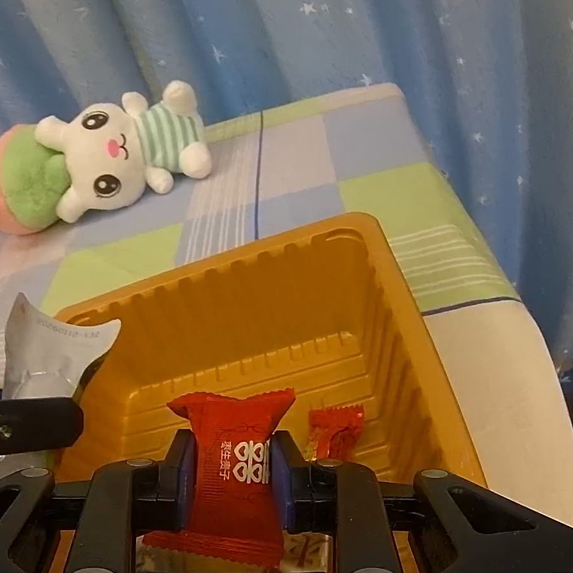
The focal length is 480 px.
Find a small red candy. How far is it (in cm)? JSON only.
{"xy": [333, 429], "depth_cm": 23.1}
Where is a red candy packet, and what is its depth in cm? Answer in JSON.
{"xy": [234, 461], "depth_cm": 13.5}
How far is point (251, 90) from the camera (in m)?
0.662
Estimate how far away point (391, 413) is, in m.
0.219
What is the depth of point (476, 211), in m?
0.773
